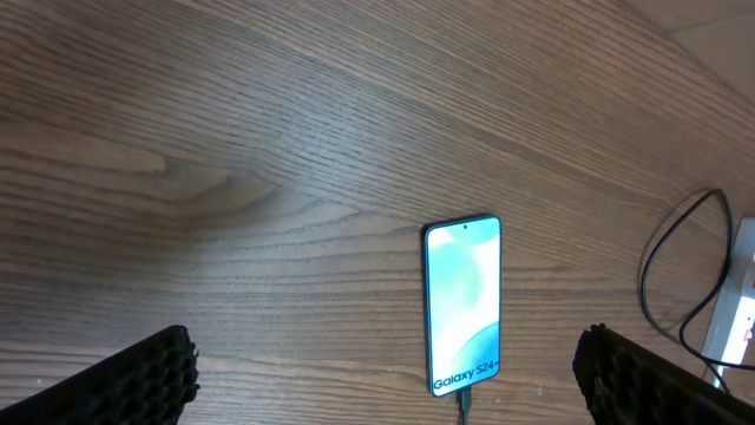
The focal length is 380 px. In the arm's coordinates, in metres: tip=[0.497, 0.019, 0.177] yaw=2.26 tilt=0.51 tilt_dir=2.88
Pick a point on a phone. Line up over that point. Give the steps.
Phone: at (463, 241)
Where the gripper would land: (264, 220)
Gap right in the image ≈ 0.156 m
Gap up in the image ≈ -0.026 m
Image right, in the arm's axes = (cos(yaw), sin(yaw)) = (cos(2.26), sin(2.26)) = (-0.636, 0.772)
Image up, in the arm's axes = (-sin(yaw), cos(yaw)) = (-0.772, -0.636)
Move = gap right · image right + gap up · image up = 0.156 · (-0.636, 0.772) + (-0.026) · (-0.772, -0.636) = (-0.079, 0.137) m
New position = tip + move = (0.497, 0.019) + (-0.079, 0.137) = (0.418, 0.156) m
Length of the move = √((-0.079)² + 0.137²) = 0.158 m
Already lined up (within 0.02 m)? 0.158 ≥ 0.02, so no
